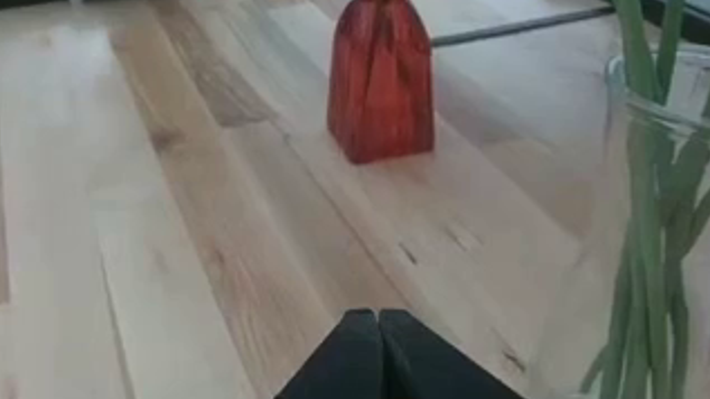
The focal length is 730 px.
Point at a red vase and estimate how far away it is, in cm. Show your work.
Pixel: (381, 72)
Edge pixels: (332, 54), (431, 54)
Apparent span = 431 - 332 = 99 px
True span ≈ 5.4 cm
Depth = focal length * true span / apparent span = 730 * 5.4 / 99 = 39.8 cm
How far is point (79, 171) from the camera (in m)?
0.417
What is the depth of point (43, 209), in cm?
38.9
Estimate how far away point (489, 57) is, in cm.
52.7
